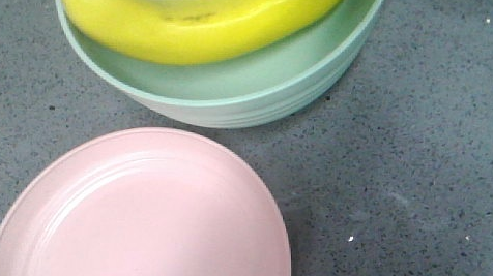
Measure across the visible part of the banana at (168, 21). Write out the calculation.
Real size ≈ 14.6 cm
Edges: (71, 21), (313, 21)
Size in the image = 313 − 71 = 242 px
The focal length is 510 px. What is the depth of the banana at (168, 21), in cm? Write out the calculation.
Distance = focal length × real size ÷ size in the image = 510 × 14.6 ÷ 242 = 30.8 cm
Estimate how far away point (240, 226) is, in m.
0.330
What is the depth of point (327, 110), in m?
0.352
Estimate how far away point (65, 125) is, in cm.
37.9
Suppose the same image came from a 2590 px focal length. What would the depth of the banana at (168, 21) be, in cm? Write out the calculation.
Distance = focal length × real size ÷ size in the image = 2590 × 14.6 ÷ 242 = 156.3 cm
